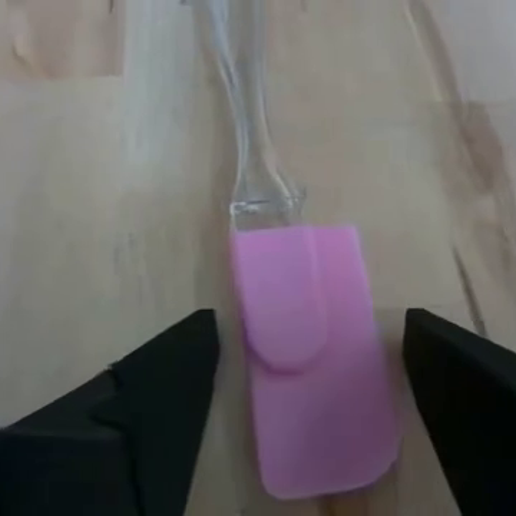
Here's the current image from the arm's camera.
Find the left/right offset of the pink spatula @ x=306, y=351 relative to the tips of the gripper.
Answer: Left 0.005 m
